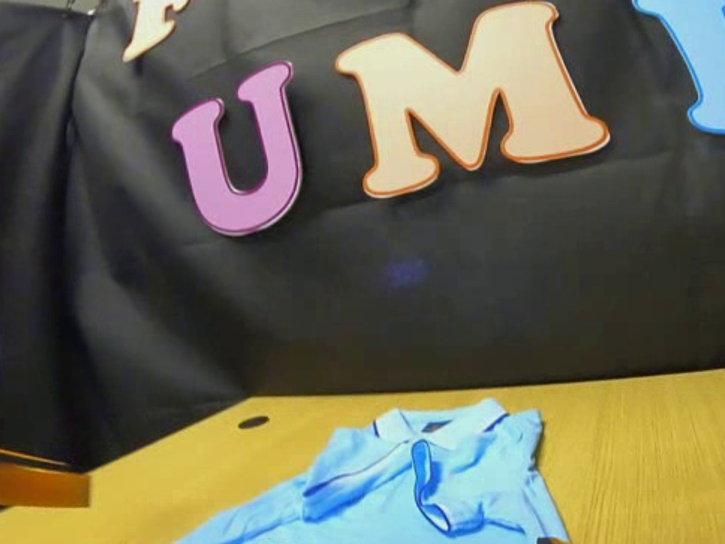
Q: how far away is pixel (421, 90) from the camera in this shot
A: 0.673 meters
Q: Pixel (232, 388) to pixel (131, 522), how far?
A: 0.491 meters
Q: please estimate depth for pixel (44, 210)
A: 0.977 meters
